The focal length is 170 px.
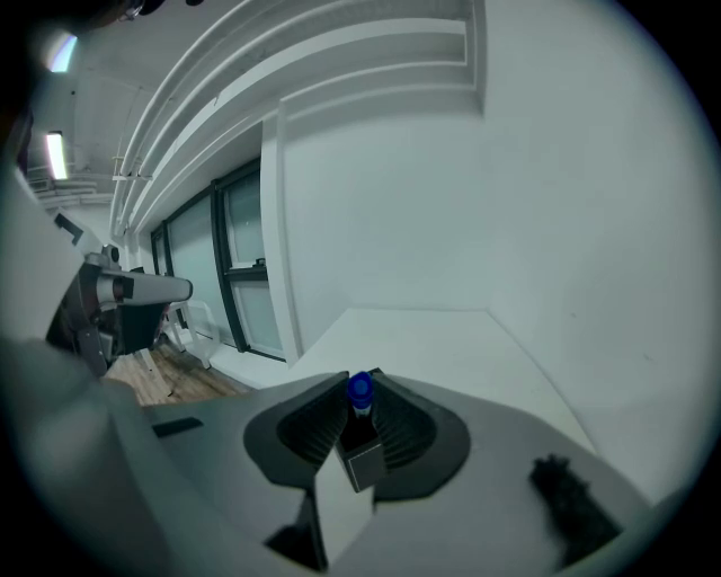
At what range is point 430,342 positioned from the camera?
0.459 meters

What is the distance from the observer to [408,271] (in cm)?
66.1

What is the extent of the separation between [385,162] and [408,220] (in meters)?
0.248

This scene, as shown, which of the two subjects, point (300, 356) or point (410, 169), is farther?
point (300, 356)

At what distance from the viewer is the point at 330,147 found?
1.976 feet

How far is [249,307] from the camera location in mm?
1379

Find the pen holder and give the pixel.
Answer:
[364,455]

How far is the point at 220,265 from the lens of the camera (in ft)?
4.082

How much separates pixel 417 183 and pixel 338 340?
62.6cm

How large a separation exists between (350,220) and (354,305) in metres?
0.372

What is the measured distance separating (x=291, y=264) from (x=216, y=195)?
47.86 inches

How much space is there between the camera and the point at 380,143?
552 millimetres

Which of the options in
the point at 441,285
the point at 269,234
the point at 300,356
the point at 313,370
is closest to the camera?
the point at 313,370

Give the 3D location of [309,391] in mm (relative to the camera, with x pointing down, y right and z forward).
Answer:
(55, -29, 81)

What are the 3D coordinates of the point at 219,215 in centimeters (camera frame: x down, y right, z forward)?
(-64.4, -126.4, 116.6)

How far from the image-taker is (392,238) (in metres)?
0.644

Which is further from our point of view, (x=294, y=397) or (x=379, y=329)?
(x=379, y=329)

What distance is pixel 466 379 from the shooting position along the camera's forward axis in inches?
12.16

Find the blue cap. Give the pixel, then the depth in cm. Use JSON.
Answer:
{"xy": [358, 388], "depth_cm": 10.4}
